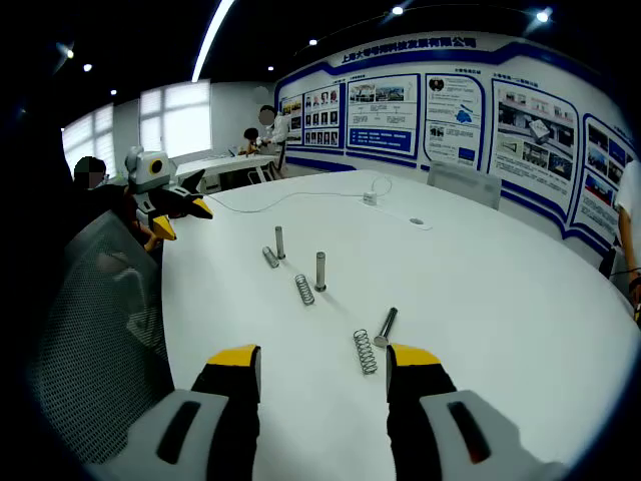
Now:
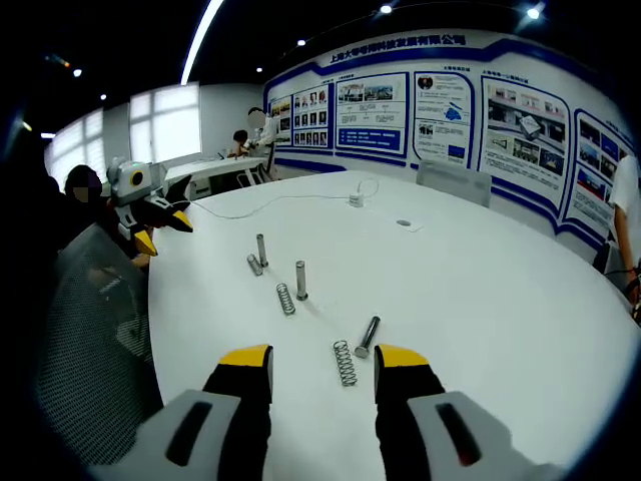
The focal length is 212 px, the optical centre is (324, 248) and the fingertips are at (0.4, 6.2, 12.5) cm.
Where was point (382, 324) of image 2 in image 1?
[398, 316]
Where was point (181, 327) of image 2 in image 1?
[196, 316]
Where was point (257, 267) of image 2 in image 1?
[273, 259]
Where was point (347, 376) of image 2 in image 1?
[367, 364]
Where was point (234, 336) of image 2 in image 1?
[251, 326]
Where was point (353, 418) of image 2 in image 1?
[368, 410]
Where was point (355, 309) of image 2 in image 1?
[372, 300]
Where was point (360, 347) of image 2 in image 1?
[379, 336]
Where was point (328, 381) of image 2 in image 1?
[346, 370]
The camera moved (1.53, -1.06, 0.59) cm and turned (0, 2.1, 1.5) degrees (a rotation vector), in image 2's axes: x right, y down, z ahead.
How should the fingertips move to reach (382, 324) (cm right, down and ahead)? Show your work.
In image 1: (398, 316)
Lens distortion: small
Corrected for the turn = (398, 316) rotated by (0, -2.1, -1.5) degrees = (391, 313)
Shift in y = 313 - 324 = -11 px
Pixels from centre = 313 - 248 = 65 px
Depth = (focal length * move down - pixels from centre * move ahead) / shift = (212 * (-1.06) - 65 * 0.59) / (-11) = (-224.72 - 38.35) / (-11) = -263.07 / (-11) = 23.9 cm
Right of the camera ~ 7.1 cm
Down from the camera ~ 9.3 cm
Offset = (right, down, depth) - fingertips = (7.1, 9.3, 23.9) - (0.4, 6.2, 12.5) = (6.7, 3.1, 11.4) cm
Would the fingertips close on that exact spot? no
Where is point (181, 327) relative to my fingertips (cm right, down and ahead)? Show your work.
In image 1: (196, 316)
Lens distortion: too large to triangulate
Estimated depth ~ 22.5 cm
Right of the camera ~ -19.3 cm
Down from the camera ~ 10.7 cm
Offset = (right, down, depth) - fingertips = (-19.3, 10.7, 22.5) - (0.4, 6.2, 12.5) = (-19.7, 4.5, 10.0) cm
Would the fingertips close on that exact spot? no
